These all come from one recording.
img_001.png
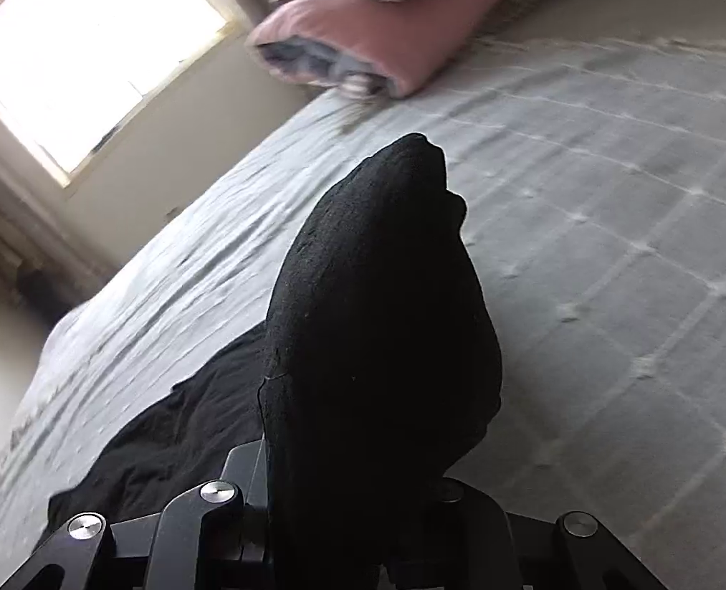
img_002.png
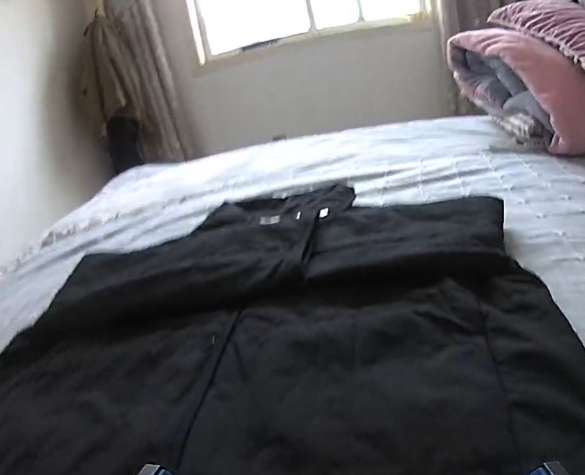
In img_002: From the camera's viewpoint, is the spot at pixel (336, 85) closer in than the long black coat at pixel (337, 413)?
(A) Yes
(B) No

(B)

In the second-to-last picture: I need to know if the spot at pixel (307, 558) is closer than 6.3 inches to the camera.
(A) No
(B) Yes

(B)

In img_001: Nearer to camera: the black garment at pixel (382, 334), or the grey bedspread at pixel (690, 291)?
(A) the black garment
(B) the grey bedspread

(A)

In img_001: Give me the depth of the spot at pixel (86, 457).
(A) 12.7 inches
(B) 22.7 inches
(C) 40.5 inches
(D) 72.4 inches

(B)

